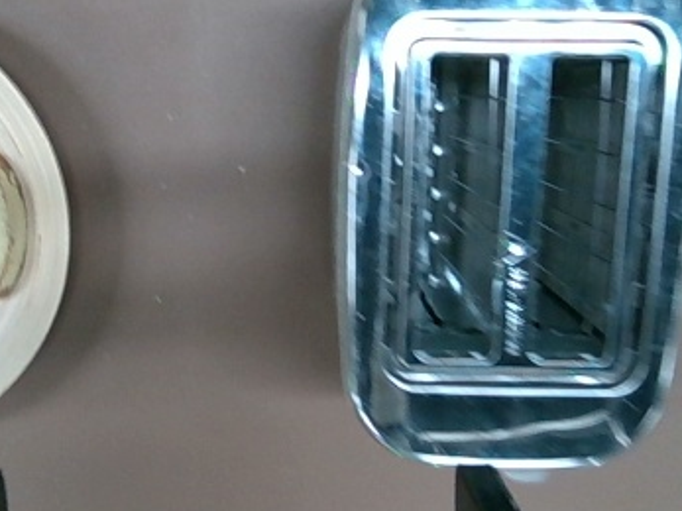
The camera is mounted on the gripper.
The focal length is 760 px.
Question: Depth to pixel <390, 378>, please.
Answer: 0.354 m.

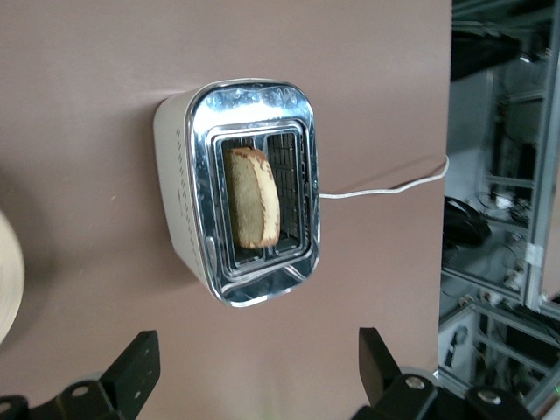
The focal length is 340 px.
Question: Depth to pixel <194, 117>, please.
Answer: 0.318 m.

